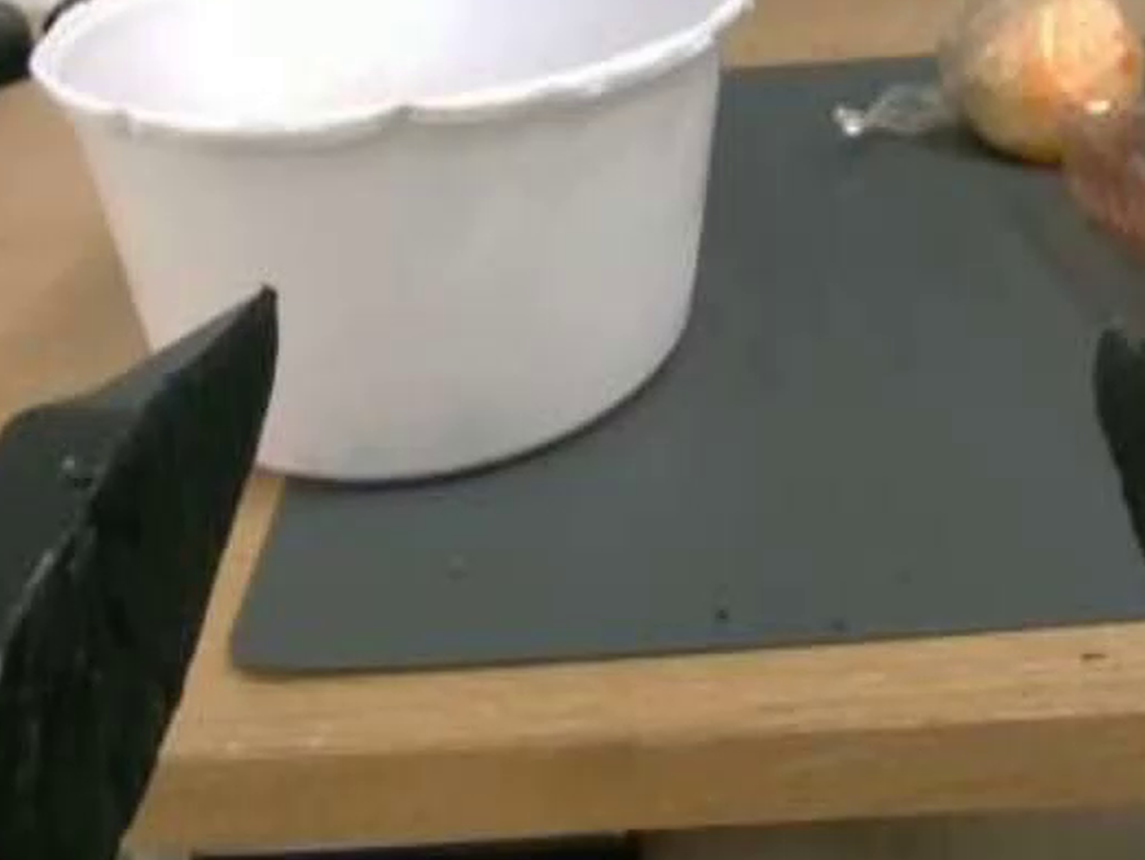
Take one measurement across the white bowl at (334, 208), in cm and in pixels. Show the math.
Actual size ≈ 18.0 cm
Edge pixels: (117, 243), (708, 148)
Apparent size = sqrt((708 - 117)^2 + (243 - 148)^2) = 599 px
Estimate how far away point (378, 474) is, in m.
0.323
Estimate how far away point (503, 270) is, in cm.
29.6
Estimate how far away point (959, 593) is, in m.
0.278
